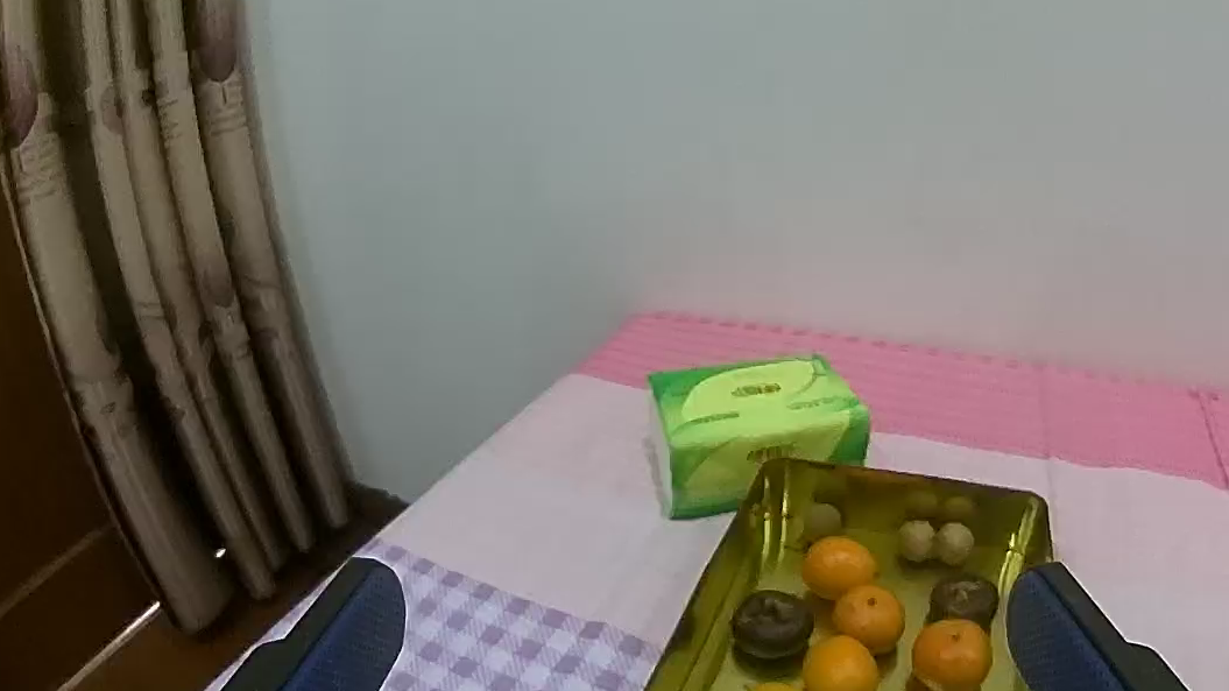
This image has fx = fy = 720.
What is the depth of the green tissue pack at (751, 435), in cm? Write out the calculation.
True span ≈ 14.1 cm
Opposite edges: (653, 447), (869, 421)
Apparent span = √((869 − 653)² + (447 − 421)²) = 218 px
Depth = focal length × true span / apparent span = 720 × 14.1 / 218 = 46.6 cm
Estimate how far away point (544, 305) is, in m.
0.830
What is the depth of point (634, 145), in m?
0.695
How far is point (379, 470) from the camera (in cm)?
115.8
